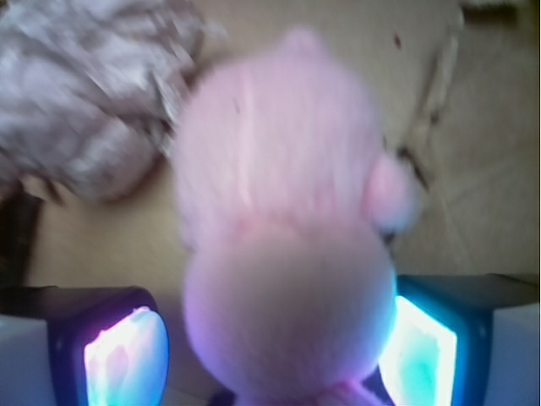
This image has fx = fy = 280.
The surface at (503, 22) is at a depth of 69 millimeters.
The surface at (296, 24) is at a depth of 83 millimeters.
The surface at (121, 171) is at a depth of 66 millimeters.
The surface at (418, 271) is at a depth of 77 millimeters.
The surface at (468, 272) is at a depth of 75 millimeters.
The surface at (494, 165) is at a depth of 73 millimeters.
